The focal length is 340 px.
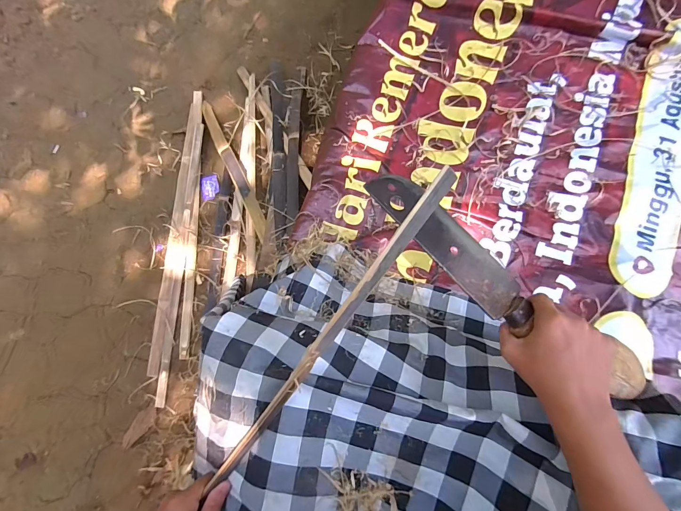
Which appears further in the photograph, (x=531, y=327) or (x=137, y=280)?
(x=137, y=280)

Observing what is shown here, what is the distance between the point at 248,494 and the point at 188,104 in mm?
1181

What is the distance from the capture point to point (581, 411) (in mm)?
311

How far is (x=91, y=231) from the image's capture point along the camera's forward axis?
1108mm

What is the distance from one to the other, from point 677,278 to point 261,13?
1.38 metres

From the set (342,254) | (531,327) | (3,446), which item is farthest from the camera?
(3,446)

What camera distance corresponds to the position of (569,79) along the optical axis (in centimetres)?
61.7

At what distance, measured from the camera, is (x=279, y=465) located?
368 millimetres

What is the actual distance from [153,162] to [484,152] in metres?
1.04

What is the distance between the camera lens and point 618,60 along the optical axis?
2.023 ft

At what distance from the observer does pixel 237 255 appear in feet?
3.45

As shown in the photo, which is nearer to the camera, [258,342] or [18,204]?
[258,342]

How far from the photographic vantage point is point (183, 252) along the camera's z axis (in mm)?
1062

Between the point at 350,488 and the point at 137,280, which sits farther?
the point at 137,280

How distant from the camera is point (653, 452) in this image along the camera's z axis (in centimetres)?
32.0

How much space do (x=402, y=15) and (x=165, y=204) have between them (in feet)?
2.90

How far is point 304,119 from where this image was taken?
1106 mm

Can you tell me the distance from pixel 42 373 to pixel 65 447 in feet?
0.79

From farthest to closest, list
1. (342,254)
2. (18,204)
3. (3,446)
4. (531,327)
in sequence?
(18,204)
(3,446)
(342,254)
(531,327)

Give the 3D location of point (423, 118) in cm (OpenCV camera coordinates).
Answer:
(15.6, -25.7, 63.1)

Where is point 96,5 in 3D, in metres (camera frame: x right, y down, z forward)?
(-0.902, -0.924, 1.243)

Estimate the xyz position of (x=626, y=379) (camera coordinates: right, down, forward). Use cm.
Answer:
(30.8, 13.3, 36.2)

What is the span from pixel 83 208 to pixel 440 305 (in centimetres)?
119.6
